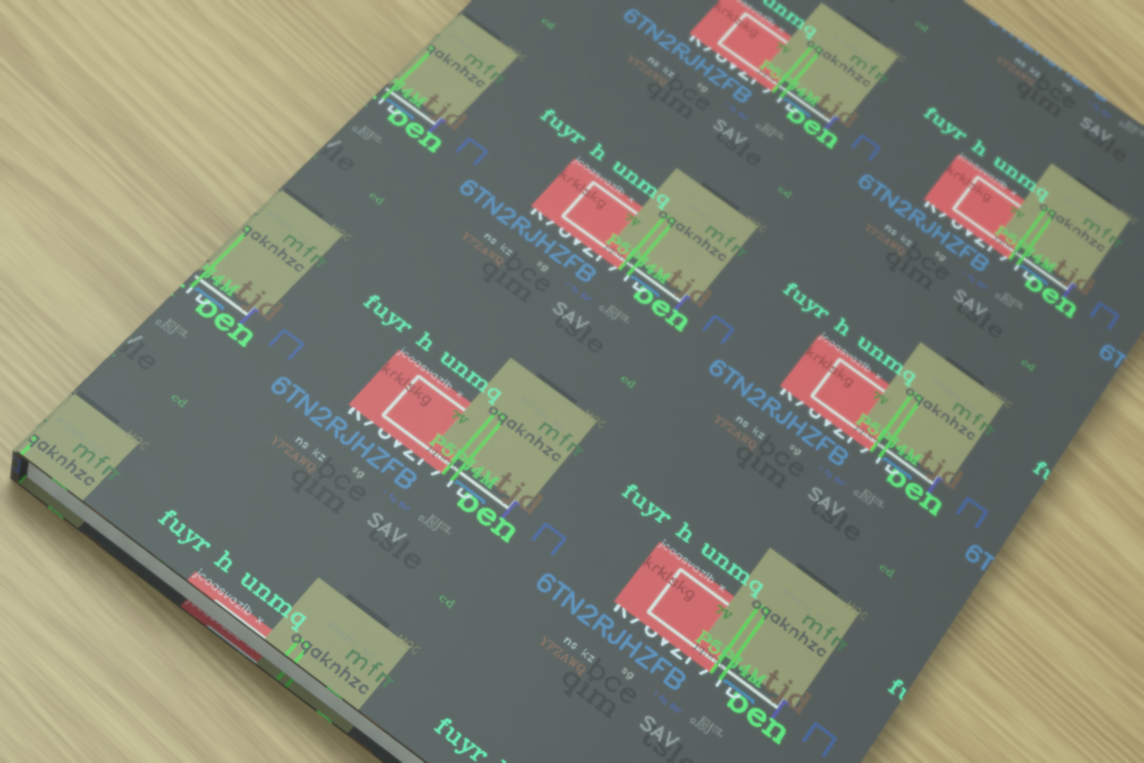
Prompt: Estimate how far from the lens the spot at pixel (282, 707) is.
Options: 9 inches | 17 inches
Response: 17 inches

Prompt: Find the distance between the spot at pixel (133, 144) and the camera.
Options: 50 inches | 19 inches | 31 inches | 12 inches
Response: 19 inches

Prompt: Camera distance of the spot at pixel (751, 691)?
Options: 18 inches | 26 inches
Response: 18 inches

Prompt: Is the spot at pixel (455, 126) at less than 11 inches from the camera?
Options: No | Yes
Response: No

Prompt: From the camera, how far is the spot at pixel (315, 63)?
Options: 20 inches | 9 inches
Response: 20 inches

Prompt: what depth is the spot at pixel (373, 589) at
Options: 12 inches | 8 inches | 17 inches | 5 inches
Response: 17 inches

Prompt: distance from camera to the spot at pixel (4, 389)?
Options: 18 inches | 10 inches
Response: 18 inches

Prompt: Based on this photo, what's the distance between the spot at pixel (373, 589) and the spot at pixel (4, 389)?
Options: 9 inches | 5 inches | 3 inches
Response: 3 inches

